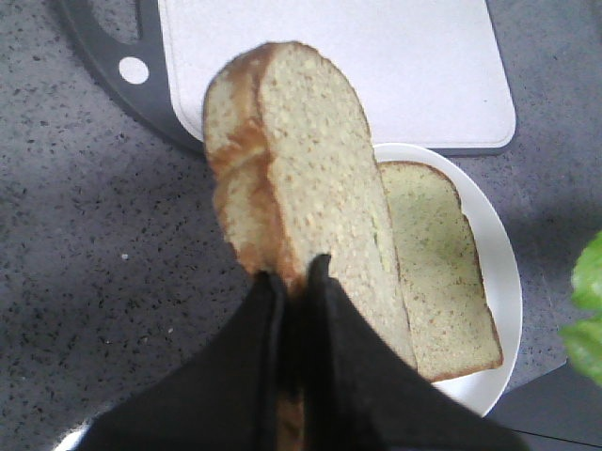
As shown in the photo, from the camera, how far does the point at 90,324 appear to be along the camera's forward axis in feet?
0.710

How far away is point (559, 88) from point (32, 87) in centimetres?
46.8

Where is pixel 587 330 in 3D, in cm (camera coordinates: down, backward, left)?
(6.1, -22.4, -13.7)

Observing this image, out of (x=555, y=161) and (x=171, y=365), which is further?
(x=555, y=161)

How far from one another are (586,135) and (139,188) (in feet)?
1.467

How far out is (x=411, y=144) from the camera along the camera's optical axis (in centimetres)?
34.3

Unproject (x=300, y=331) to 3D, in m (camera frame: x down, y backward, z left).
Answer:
(0.032, -0.116, 0.000)

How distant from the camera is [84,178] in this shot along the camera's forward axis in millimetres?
231

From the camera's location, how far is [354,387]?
0.072 m

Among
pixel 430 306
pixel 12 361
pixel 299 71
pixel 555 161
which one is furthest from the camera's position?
pixel 555 161

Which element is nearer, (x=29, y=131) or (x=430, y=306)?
(x=29, y=131)

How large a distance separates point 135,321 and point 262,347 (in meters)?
0.162

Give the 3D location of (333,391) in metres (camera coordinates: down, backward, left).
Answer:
(0.032, -0.080, -0.005)

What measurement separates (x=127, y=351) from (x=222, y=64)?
0.170m

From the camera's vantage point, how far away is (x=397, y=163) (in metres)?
0.309

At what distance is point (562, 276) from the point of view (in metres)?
0.399

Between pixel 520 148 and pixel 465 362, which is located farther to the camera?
pixel 520 148

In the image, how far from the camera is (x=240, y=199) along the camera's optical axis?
0.128 m

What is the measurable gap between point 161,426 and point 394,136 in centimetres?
30.2

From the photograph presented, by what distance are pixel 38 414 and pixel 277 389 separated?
0.157 m

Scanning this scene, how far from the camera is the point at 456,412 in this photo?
6.5 cm

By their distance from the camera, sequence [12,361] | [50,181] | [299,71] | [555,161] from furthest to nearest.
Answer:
[555,161]
[50,181]
[12,361]
[299,71]

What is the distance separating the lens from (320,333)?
101 millimetres
